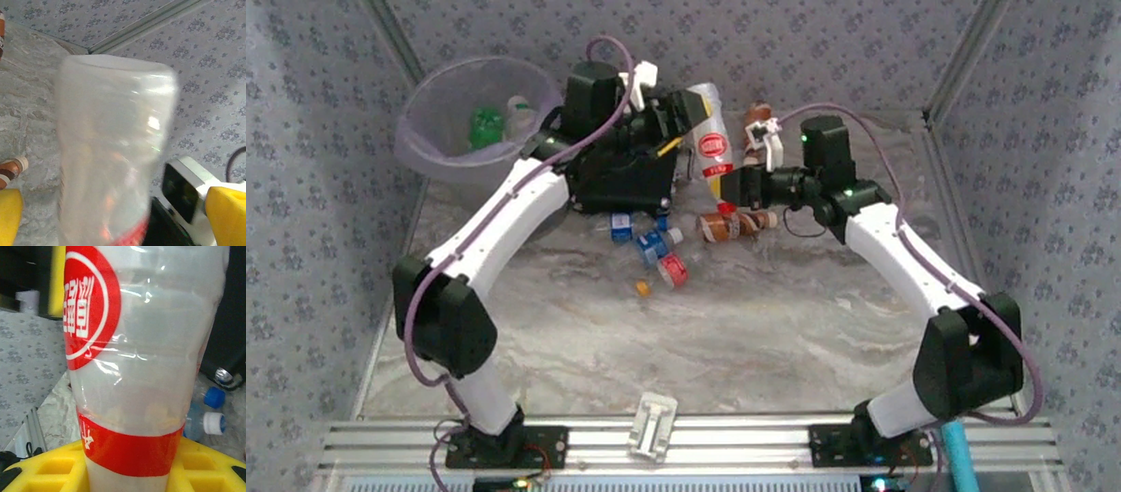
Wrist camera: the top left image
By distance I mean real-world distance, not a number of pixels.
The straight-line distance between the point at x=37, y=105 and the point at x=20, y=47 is 0.143 meters.
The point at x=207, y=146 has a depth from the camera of 0.644 meters.
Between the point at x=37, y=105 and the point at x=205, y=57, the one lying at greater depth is the point at x=205, y=57.
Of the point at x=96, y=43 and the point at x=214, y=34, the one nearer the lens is the point at x=214, y=34.
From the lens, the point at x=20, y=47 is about 0.462 meters away.
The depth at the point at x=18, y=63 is 0.444 meters.
